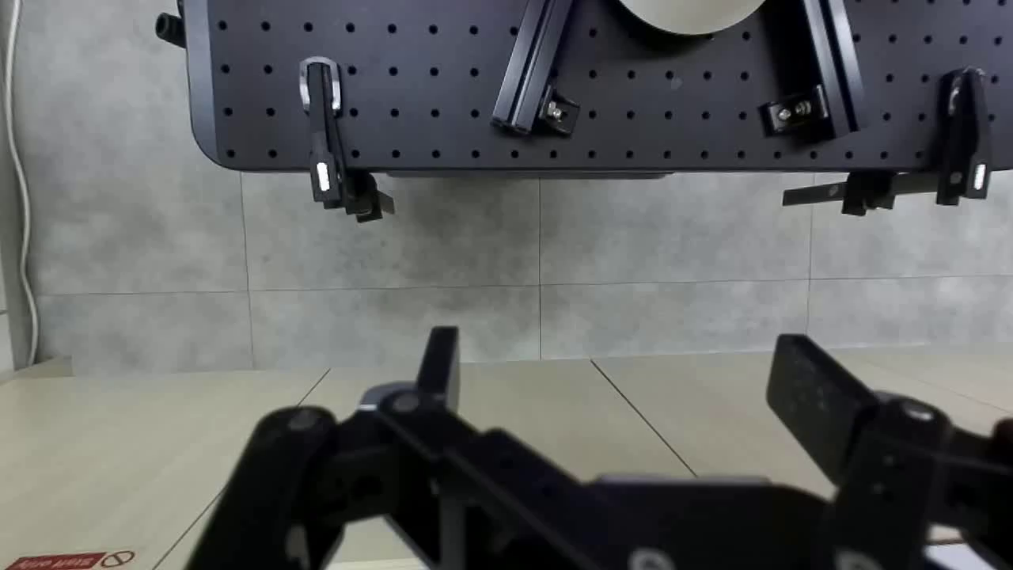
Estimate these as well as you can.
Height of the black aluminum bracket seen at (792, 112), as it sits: 1.1 in
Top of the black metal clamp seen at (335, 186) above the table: 1.1 in
